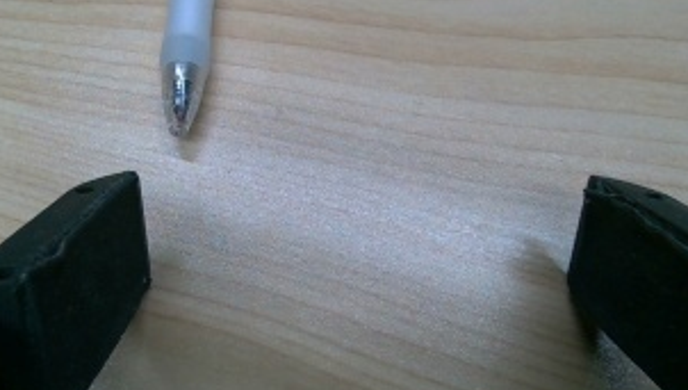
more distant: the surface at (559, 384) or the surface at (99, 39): surface at (99, 39)
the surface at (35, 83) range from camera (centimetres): 11.7
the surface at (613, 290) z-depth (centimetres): 8.1
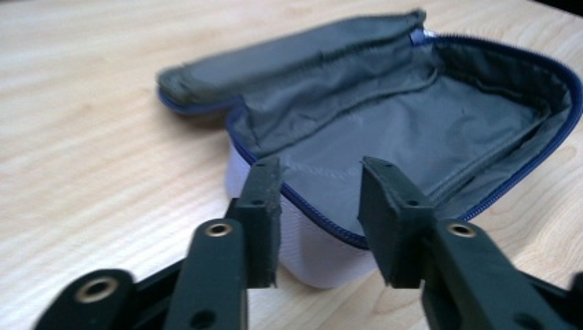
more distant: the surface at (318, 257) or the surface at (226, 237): surface at (318, 257)
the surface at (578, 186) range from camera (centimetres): 19.4
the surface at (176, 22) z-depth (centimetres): 32.0
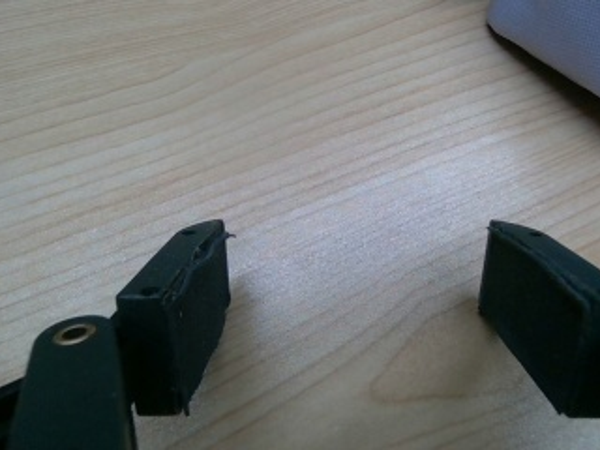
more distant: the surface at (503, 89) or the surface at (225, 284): surface at (503, 89)
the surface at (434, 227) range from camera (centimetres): 11.7
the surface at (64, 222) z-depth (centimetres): 12.3
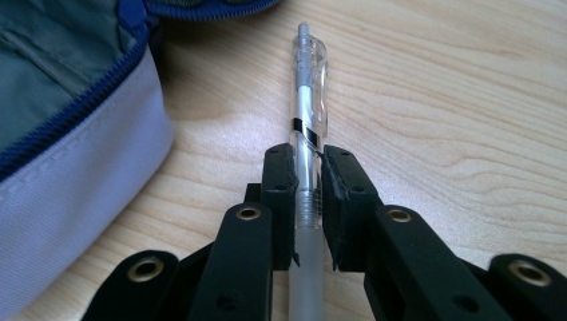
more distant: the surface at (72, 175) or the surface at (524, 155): surface at (524, 155)
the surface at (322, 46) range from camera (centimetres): 14.0
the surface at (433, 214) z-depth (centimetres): 11.5
